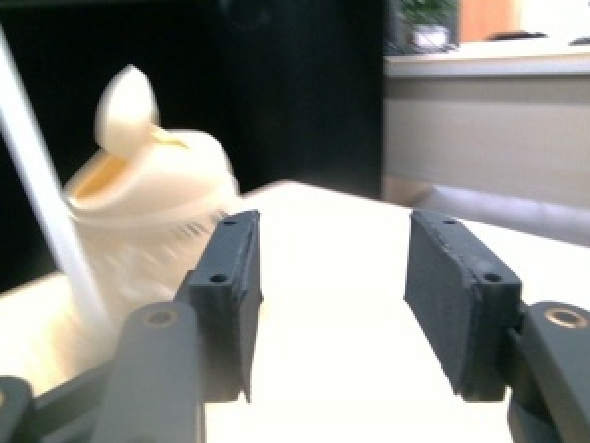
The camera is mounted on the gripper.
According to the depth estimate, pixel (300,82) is 4.9 feet from the camera.
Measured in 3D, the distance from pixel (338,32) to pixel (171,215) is 4.1 feet.
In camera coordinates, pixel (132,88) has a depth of 1.0 feet.
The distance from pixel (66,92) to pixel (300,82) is 2.4 feet.
